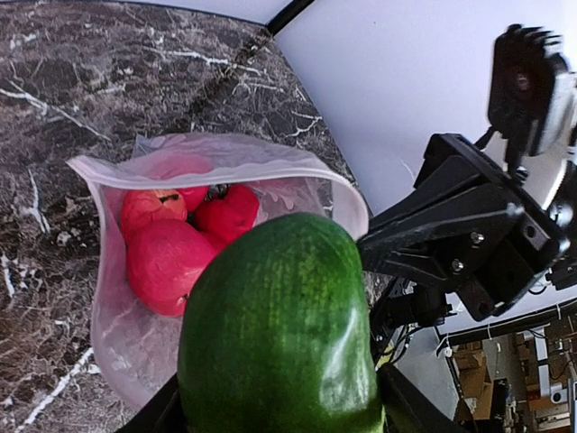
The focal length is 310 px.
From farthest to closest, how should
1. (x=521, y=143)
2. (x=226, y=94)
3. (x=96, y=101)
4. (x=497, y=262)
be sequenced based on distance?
(x=226, y=94) > (x=96, y=101) > (x=497, y=262) > (x=521, y=143)

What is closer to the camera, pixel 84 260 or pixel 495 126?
pixel 495 126

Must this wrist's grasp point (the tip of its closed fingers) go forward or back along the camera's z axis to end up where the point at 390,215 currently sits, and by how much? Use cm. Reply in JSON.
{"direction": "forward", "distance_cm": 3.8}

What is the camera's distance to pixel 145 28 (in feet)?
1.365

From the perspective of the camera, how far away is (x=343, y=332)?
6.7 centimetres

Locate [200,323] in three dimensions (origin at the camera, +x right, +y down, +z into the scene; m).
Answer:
(-0.019, 0.025, 0.069)

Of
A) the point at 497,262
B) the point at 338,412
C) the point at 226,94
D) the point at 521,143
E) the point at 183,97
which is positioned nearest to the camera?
the point at 338,412

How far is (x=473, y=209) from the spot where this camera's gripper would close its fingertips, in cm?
10.7

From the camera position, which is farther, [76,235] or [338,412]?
[76,235]

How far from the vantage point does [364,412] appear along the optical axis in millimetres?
66

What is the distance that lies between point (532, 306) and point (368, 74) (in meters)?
0.726

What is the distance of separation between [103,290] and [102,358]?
0.216 ft

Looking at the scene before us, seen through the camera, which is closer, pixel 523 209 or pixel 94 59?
pixel 523 209

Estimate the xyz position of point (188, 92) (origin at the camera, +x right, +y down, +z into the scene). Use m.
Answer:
(-0.142, -0.193, 0.438)

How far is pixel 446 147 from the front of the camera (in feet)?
0.515

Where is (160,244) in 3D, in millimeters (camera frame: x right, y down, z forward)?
(-89, 20, 219)

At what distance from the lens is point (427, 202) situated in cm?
13.1

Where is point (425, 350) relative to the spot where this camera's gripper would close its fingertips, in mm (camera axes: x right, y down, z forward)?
(366, 285, 589)

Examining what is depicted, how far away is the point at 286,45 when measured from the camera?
2.569ft

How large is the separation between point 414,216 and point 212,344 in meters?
0.101

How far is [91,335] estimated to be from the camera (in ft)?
0.763

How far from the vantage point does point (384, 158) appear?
28.73 inches

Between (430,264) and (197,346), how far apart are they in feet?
0.423

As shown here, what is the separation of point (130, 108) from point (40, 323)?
279 millimetres

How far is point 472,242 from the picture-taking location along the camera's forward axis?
0.134 meters

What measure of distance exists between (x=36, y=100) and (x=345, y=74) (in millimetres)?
677

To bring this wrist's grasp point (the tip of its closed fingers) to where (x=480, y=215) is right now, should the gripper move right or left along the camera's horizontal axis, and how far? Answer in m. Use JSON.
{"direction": "right", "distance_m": 0.088}
